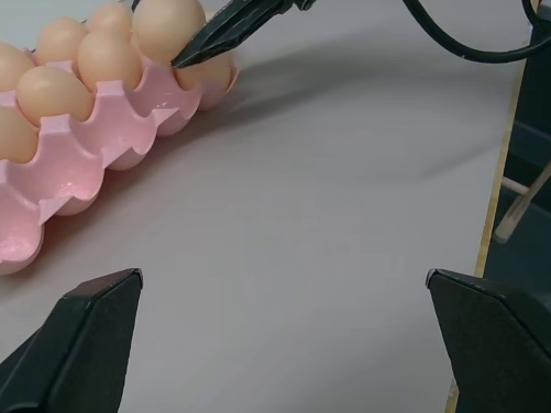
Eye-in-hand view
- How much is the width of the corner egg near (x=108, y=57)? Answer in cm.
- The corner egg near (x=108, y=57): about 3.8 centimeters.
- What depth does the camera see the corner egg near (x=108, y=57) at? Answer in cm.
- Depth: 27.0 centimeters.
